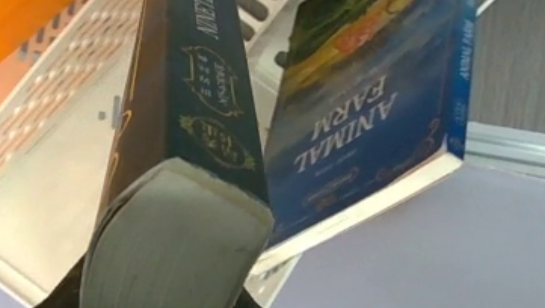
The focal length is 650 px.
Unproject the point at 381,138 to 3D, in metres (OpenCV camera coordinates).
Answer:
(0.045, -0.006, 0.292)

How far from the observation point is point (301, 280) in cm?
49.5

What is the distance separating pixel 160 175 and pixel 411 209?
480mm

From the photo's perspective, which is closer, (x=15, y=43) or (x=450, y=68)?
(x=450, y=68)

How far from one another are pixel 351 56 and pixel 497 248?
0.726 feet

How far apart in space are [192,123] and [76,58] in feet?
1.023

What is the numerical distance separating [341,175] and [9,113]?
0.170m

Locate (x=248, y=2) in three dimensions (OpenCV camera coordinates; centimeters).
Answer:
(-1.9, -10.9, 47.6)

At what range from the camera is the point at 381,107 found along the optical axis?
30.8 centimetres

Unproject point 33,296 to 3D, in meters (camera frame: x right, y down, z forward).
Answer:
(-0.136, 0.082, 0.354)

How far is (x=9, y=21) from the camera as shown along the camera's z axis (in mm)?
354

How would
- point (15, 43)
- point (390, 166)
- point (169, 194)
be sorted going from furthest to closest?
1. point (15, 43)
2. point (390, 166)
3. point (169, 194)

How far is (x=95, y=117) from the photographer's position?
43.6 cm

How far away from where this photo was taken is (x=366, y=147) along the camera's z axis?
0.299 m

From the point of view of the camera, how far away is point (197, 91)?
0.330 feet

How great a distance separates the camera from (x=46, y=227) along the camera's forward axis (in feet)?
1.253

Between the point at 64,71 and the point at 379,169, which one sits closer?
the point at 379,169

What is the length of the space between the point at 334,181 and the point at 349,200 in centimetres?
2.2

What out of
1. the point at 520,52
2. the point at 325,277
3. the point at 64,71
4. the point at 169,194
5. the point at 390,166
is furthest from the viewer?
the point at 325,277

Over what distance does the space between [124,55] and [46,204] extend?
0.137 m

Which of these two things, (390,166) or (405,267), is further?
(405,267)

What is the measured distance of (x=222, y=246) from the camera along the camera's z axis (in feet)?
0.284

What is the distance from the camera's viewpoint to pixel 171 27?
116mm
